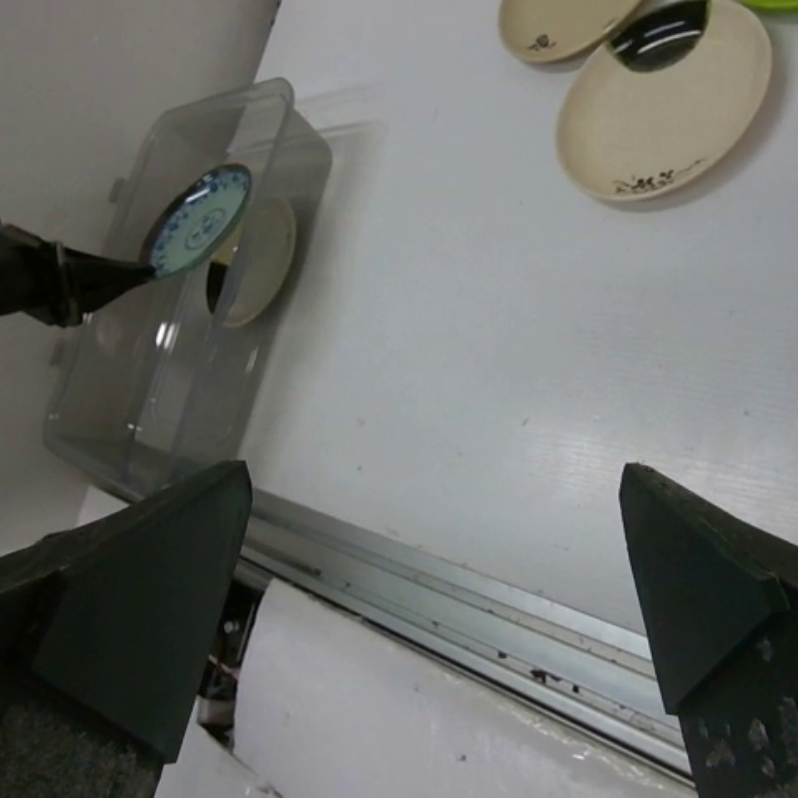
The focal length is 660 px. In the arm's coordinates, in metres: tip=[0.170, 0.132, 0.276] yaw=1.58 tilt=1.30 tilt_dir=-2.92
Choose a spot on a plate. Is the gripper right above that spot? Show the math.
Plate: pixel (654, 108)
Going straight down, the gripper lands at: (756, 567)
Offset right in the image ≈ -0.019 m
Offset up in the image ≈ 0.316 m
Image right, in the arm's axes = (cos(yaw), sin(yaw)) = (cos(1.58), sin(1.58)) = (-0.009, 1.000)
Image up, in the arm's axes = (-sin(yaw), cos(yaw)) = (-1.000, -0.009)
Move = offset right × image right + offset up × image up = -0.019 × (-0.009, 1.000) + 0.316 × (-1.000, -0.009) = (-0.316, -0.022) m
New position = tip + move = (0.170, 0.132) + (-0.316, -0.022) = (-0.146, 0.110) m
Distance to move = √((-0.316)² + (-0.022)²) = 0.317 m
Lined up (within 0.02 m)? 0.317 ≥ 0.02, so no
